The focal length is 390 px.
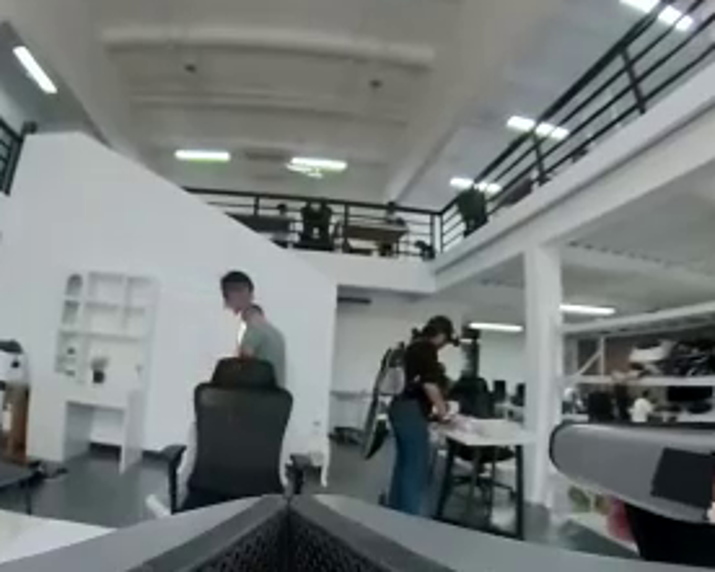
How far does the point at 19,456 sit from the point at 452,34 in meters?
7.160

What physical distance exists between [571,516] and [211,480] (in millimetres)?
2836

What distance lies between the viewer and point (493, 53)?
4.357 m

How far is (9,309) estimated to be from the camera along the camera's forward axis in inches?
115.39

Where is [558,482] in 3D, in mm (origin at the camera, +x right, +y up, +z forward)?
(1762, -1630, 3046)

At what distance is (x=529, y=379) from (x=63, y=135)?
5381 mm

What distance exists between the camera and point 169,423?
124.89 inches

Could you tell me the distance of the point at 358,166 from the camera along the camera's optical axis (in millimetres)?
7960

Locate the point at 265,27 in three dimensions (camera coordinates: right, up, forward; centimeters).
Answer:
(-115.8, 368.5, 489.0)

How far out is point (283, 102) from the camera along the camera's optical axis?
616.6cm

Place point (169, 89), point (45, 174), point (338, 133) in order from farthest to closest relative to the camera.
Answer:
point (338, 133) > point (169, 89) > point (45, 174)

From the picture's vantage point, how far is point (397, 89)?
20.101ft

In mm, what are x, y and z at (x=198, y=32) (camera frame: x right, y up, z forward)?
(-2089, 3637, 4691)

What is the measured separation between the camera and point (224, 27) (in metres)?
4.775

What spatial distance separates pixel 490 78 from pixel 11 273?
590.1 cm

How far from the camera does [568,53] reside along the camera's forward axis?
16.265ft

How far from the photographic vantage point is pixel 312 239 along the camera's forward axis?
18.196 feet

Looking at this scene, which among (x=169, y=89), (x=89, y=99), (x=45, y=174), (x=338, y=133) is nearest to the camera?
(x=45, y=174)

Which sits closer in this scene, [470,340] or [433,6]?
[433,6]

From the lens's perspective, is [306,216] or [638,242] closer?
[638,242]

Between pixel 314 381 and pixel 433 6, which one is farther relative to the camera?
pixel 433 6

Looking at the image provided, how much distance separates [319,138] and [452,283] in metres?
3.959

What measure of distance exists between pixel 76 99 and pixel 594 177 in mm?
6060
